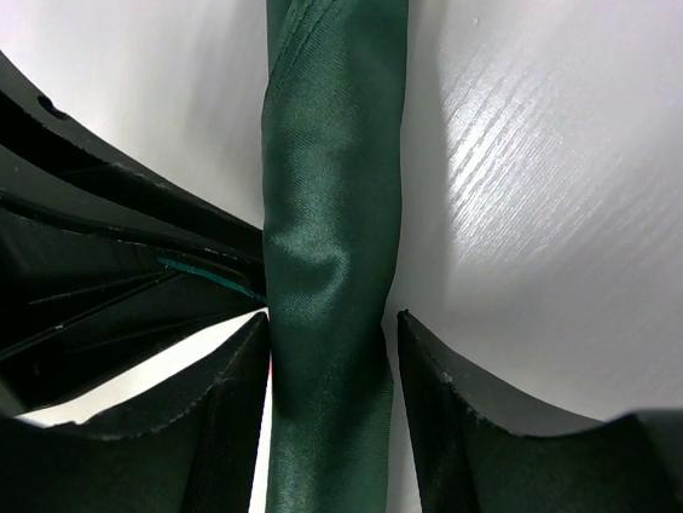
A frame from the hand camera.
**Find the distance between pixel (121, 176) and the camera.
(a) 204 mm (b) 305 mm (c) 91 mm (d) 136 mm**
d

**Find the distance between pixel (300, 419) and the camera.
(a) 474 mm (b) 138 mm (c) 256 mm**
b

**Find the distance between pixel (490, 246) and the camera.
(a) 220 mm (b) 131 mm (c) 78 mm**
b

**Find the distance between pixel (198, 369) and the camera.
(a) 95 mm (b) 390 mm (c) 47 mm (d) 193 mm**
a

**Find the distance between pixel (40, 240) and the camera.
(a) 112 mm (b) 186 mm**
a

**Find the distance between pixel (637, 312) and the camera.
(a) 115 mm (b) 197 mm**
a

